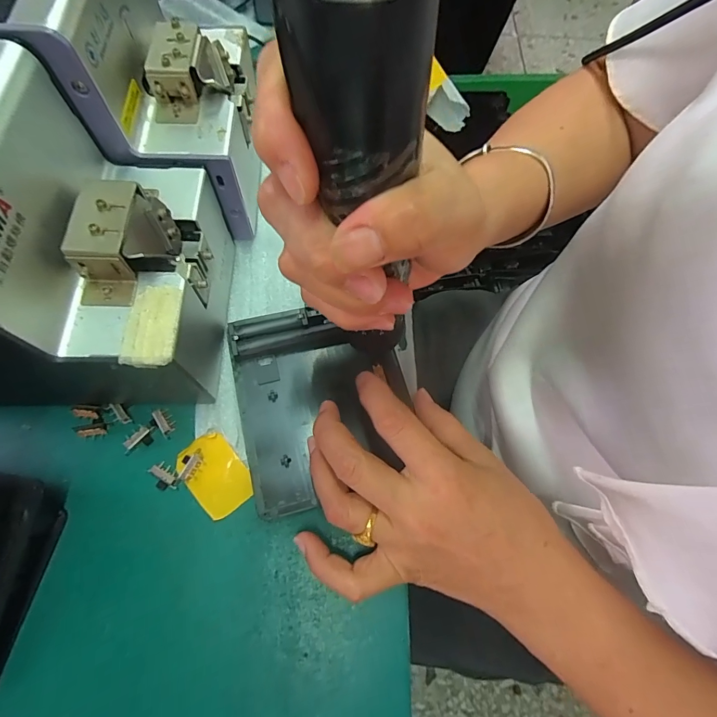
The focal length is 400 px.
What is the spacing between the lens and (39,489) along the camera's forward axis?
0.217 meters

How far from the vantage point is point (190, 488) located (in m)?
0.243

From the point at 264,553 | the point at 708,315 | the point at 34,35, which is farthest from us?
the point at 264,553

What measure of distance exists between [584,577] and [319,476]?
5.64 inches

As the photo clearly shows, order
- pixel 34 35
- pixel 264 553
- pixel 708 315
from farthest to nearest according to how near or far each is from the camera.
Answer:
1. pixel 264 553
2. pixel 34 35
3. pixel 708 315

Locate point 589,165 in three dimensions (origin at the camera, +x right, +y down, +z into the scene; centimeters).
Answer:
(14.8, -12.4, 25.5)

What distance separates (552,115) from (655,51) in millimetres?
58

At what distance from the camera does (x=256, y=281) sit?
0.296 m

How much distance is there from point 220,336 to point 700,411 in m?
0.260

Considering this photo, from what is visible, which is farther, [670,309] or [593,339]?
[593,339]

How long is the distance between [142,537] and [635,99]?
405 millimetres

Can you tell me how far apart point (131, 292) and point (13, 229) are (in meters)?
0.050

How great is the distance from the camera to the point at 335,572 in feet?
0.677

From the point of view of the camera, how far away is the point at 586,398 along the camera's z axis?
224mm

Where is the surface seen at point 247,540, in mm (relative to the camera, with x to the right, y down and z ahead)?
(-66, 108, 236)

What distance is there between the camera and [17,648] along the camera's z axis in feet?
0.681

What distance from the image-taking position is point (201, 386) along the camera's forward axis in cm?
26.0

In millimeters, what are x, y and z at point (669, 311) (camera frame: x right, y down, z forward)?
(125, -19, 159)

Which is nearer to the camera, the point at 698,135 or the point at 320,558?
the point at 698,135

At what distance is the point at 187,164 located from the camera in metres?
0.236

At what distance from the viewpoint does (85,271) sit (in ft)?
0.634

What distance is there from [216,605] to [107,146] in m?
0.266

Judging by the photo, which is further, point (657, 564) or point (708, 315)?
point (657, 564)
